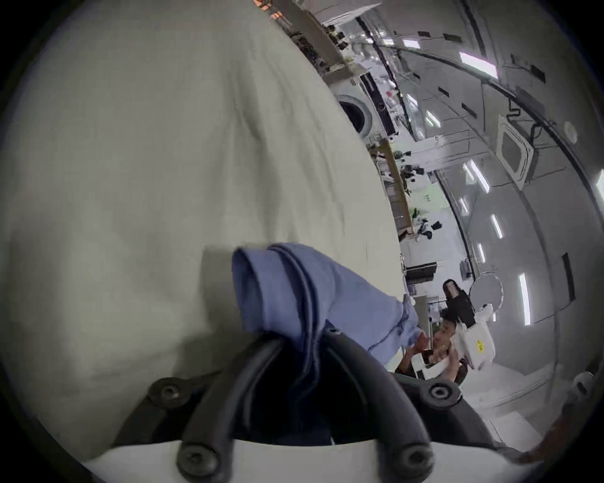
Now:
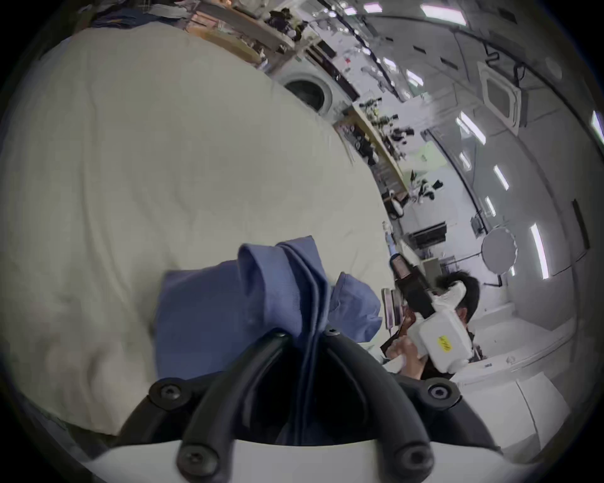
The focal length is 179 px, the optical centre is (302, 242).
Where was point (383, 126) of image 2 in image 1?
[396, 161]
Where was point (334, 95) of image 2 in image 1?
[373, 125]
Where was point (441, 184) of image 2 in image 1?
[440, 225]
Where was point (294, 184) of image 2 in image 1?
[368, 203]
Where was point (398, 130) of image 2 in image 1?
[409, 167]
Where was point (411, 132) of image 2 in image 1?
[421, 171]
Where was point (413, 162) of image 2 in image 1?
[417, 200]
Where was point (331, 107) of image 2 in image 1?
[368, 135]
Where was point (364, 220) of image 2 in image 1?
[393, 247]
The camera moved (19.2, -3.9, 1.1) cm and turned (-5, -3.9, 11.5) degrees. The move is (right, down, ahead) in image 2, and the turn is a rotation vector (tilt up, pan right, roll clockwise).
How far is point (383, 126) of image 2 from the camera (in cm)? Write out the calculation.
Same point in image 1: (396, 161)
Lens distortion: too large to triangulate
Depth ≈ 421.0 cm
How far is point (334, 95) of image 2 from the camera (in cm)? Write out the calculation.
Same point in image 1: (373, 125)
Lens distortion: too large to triangulate
Depth ≈ 102.4 cm
